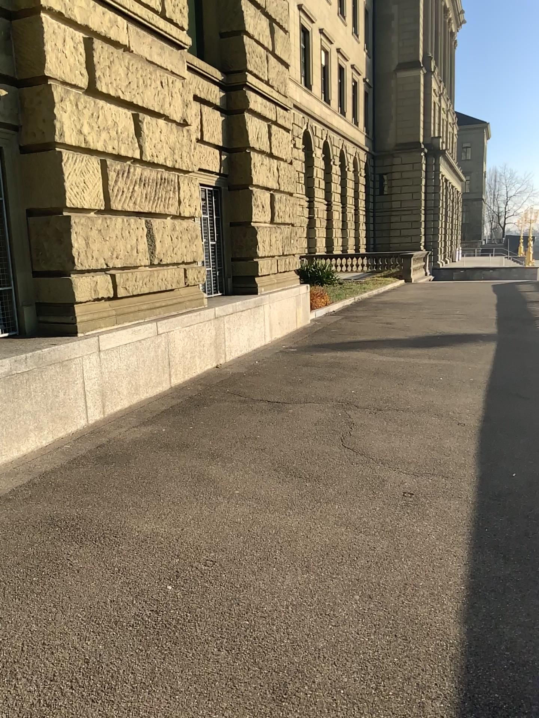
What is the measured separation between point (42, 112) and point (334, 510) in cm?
382

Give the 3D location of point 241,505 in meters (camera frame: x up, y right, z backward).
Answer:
(-0.88, -0.15, -3.42)

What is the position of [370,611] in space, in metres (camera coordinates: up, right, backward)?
(-1.07, 0.42, -2.44)

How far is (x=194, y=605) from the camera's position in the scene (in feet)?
8.09

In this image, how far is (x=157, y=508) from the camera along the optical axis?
3.37m

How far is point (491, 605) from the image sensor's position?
98.0 inches

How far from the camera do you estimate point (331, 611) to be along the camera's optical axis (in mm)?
2441

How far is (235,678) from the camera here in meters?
2.08

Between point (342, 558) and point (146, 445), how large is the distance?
2.02 m

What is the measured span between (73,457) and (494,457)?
9.59ft

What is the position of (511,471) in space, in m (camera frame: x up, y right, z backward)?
(-0.76, 1.53, -3.76)

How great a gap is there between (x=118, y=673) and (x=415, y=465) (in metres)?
2.47

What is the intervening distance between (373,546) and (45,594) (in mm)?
1534

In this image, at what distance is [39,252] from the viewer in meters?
4.91

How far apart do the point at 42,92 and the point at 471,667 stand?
15.9ft

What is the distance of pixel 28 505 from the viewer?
3408mm

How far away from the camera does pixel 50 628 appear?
233cm

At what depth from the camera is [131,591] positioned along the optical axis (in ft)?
8.40
